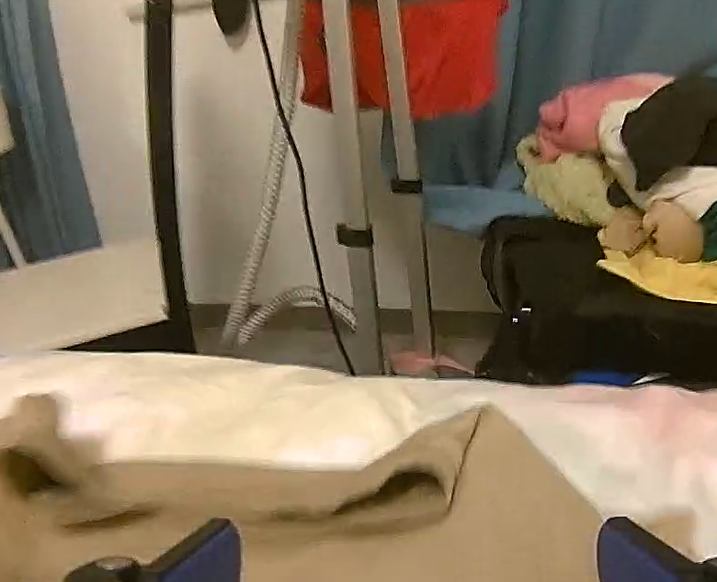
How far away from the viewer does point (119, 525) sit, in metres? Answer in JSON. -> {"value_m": 0.327}
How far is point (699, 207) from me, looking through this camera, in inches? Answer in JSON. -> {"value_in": 32.7}
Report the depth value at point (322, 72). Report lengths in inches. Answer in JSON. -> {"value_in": 35.4}
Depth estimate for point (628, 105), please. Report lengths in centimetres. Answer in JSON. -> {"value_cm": 93.3}
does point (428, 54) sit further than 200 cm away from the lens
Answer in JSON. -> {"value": false}
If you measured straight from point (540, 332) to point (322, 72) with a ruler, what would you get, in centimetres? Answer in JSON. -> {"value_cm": 45.3}
